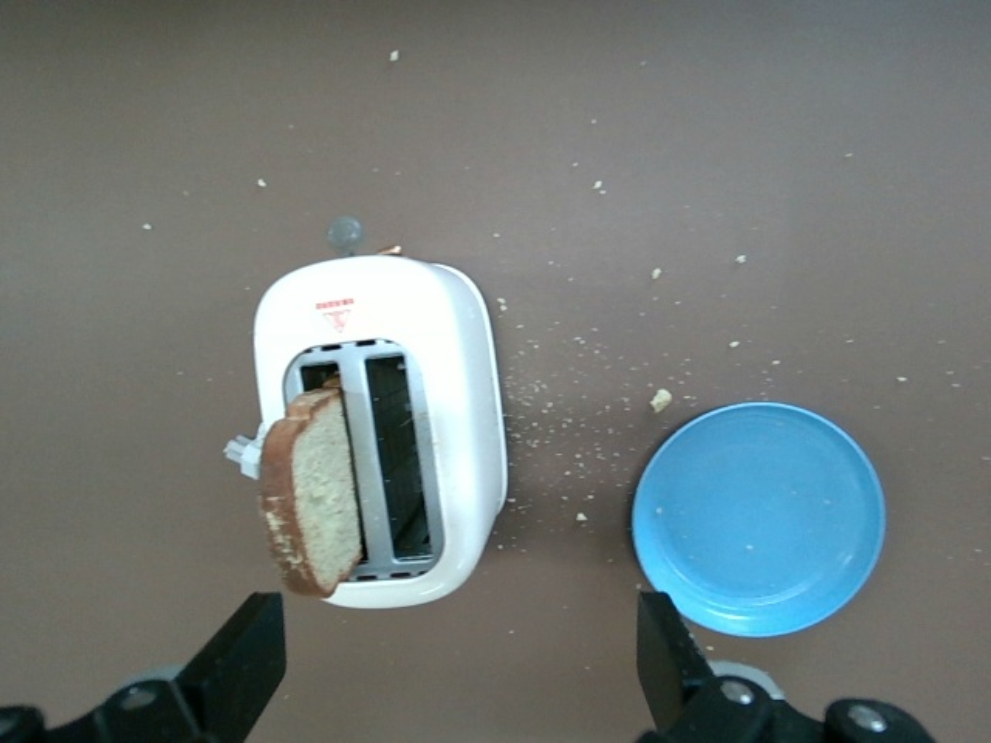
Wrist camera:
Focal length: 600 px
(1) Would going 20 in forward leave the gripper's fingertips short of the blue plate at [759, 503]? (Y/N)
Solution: N
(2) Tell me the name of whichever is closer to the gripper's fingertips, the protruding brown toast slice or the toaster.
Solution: the protruding brown toast slice
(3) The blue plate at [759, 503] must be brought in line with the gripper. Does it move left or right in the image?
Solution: left
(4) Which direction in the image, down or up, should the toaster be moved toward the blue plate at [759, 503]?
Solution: down
